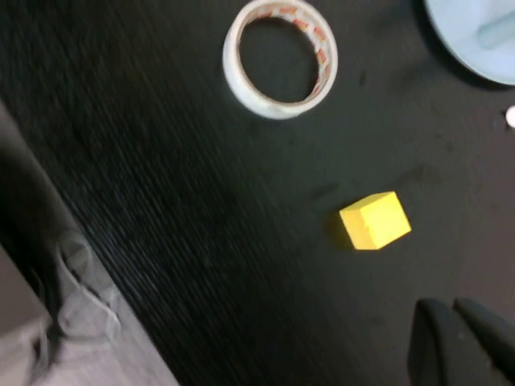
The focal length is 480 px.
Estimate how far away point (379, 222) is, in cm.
38.5
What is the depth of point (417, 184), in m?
0.444
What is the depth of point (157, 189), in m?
0.360
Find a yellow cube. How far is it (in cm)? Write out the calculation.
Pixel: (375, 219)
Opposite edges: (348, 234), (402, 209)
Span in the image = √((402 − 348)² + (234 − 209)²) = 60 px
Physical span ≈ 4.7 cm
Distance = focal length × physical span ÷ span in the image = 480 × 4.7 ÷ 60 = 37.6 cm
